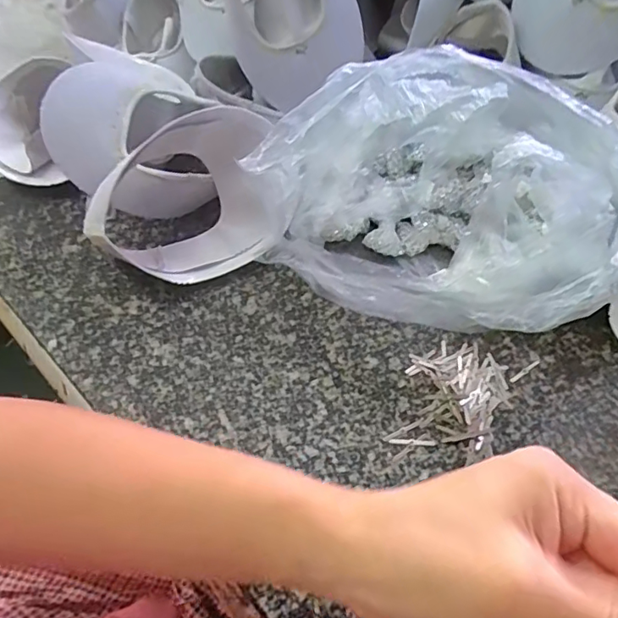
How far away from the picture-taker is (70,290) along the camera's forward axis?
0.385m

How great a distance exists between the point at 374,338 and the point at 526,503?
0.227 meters

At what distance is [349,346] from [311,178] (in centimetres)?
13.5

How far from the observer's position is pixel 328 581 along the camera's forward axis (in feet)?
0.568

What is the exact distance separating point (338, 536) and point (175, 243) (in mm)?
295

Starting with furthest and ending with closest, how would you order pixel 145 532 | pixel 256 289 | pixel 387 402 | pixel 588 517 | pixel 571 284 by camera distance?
1. pixel 256 289
2. pixel 387 402
3. pixel 571 284
4. pixel 145 532
5. pixel 588 517

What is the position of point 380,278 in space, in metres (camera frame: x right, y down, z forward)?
(0.048, -0.020, 0.350)

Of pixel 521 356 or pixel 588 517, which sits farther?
pixel 521 356

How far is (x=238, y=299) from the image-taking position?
0.392 m

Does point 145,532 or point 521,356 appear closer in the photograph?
point 145,532

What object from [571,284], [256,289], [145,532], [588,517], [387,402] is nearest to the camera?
[588,517]

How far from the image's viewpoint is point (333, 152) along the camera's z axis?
39.7 centimetres

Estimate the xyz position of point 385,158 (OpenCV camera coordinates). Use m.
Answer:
(0.062, -0.121, 0.422)

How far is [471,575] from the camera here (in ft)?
0.475

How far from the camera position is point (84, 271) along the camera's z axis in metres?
0.397

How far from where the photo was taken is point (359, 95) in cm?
35.2

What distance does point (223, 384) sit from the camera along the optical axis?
350 millimetres

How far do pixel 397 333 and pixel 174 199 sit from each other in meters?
0.206

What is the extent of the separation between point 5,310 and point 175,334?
14.1 centimetres

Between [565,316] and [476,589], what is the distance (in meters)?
0.223

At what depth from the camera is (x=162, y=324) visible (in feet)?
1.229

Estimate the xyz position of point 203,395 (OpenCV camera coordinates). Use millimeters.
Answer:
(-70, 58, 345)

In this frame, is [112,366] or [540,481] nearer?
[540,481]
